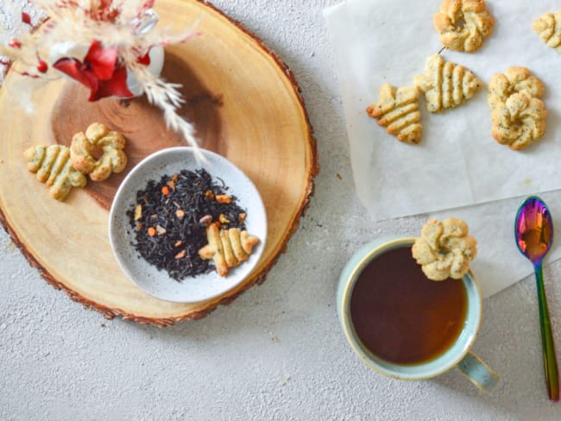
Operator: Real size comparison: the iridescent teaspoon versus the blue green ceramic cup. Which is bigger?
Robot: The iridescent teaspoon comes out bigger.
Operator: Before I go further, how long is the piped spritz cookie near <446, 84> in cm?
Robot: That's around 4 cm.
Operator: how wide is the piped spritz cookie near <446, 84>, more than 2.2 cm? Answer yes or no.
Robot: Yes.
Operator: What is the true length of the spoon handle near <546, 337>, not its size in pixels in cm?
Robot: 10 cm or so.
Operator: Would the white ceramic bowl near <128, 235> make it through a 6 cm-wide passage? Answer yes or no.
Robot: No.
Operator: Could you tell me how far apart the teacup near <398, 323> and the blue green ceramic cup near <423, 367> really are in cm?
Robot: About 3 cm.
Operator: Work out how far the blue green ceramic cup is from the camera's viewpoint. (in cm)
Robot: Its depth is about 57 cm.
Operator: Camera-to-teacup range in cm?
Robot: 58 cm from the camera.
